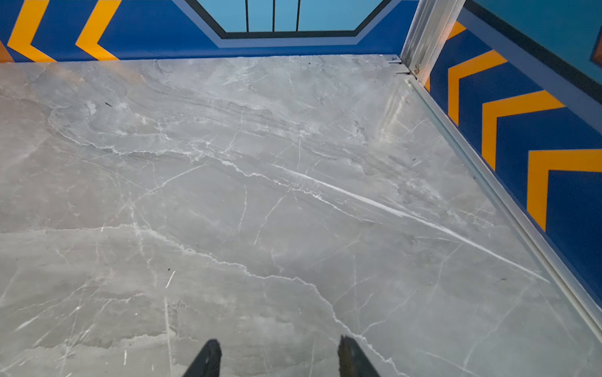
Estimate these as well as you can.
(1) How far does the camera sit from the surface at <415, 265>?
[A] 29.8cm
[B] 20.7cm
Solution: [B]
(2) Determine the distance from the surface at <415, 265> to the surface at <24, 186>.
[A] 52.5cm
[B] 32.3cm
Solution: [B]
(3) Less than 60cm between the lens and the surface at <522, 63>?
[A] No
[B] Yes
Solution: [B]
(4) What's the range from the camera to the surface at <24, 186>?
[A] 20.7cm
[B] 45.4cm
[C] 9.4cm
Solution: [A]
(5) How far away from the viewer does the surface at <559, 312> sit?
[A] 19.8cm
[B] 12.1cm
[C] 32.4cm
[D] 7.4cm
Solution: [A]
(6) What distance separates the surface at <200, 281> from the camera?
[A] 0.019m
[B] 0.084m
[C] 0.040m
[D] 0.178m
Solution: [D]
